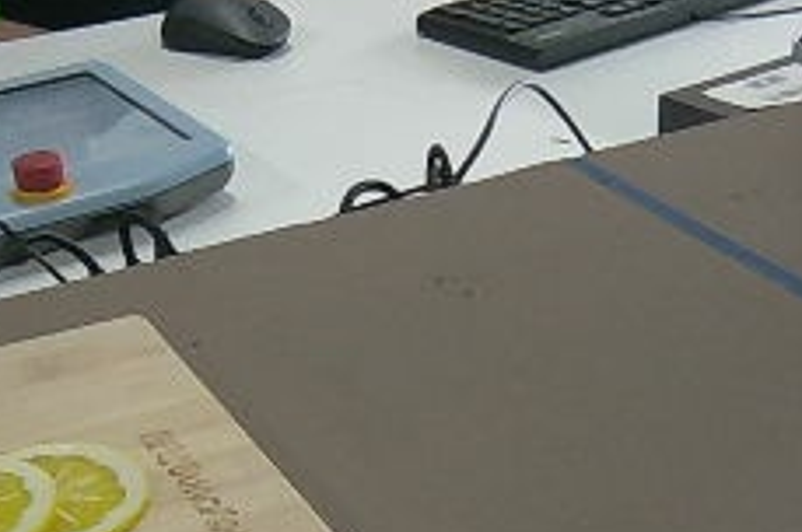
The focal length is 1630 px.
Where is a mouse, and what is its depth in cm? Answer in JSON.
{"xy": [222, 15], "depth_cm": 123.0}
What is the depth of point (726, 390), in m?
0.550
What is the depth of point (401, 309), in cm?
61.1
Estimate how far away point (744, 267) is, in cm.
63.5
